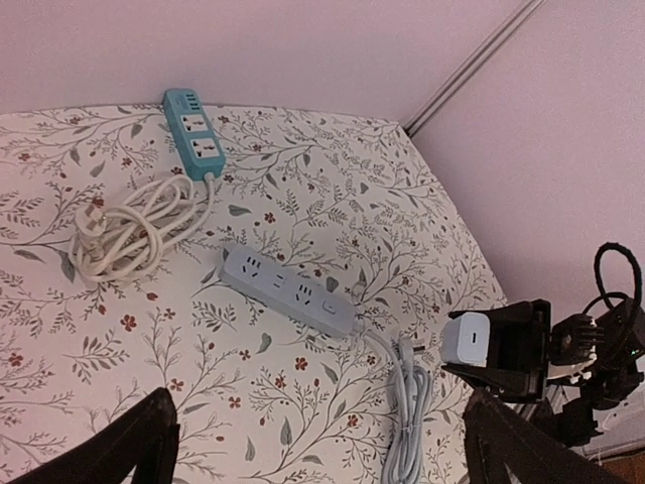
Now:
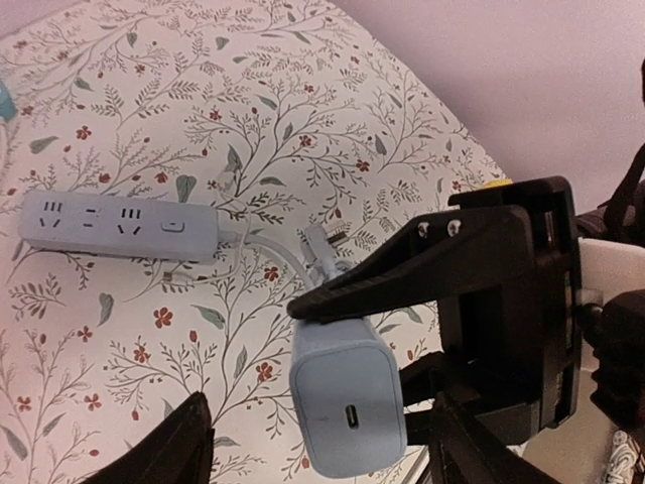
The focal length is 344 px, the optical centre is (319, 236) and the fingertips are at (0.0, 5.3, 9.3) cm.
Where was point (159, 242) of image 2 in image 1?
[318, 315]
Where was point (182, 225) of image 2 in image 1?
[335, 310]
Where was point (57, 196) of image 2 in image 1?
[257, 256]
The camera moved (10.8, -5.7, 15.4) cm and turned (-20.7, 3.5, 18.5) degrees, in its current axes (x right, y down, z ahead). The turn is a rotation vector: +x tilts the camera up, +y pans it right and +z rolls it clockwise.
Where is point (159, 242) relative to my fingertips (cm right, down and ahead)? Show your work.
In image 1: (318, 315)
Lens distortion: too large to triangulate
Estimated depth ≈ 25.1 cm
Right of the camera ≈ -12.6 cm
Down from the camera ≈ 0.5 cm
From the fingertips = (right, down, depth) - fingertips = (-12.6, 0.5, 25.1) - (0.0, 5.3, 9.3) = (-12.6, -4.8, 15.8) cm
Between the fingers? no
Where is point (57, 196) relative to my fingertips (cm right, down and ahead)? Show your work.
In image 1: (257, 256)
Lens distortion: too large to triangulate
Estimated depth ≈ 22.4 cm
Right of the camera ≈ -21.4 cm
Down from the camera ≈ -3.3 cm
From the fingertips = (right, down, depth) - fingertips = (-21.4, -3.3, 22.4) - (0.0, 5.3, 9.3) = (-21.4, -8.6, 13.1) cm
Between the fingers? no
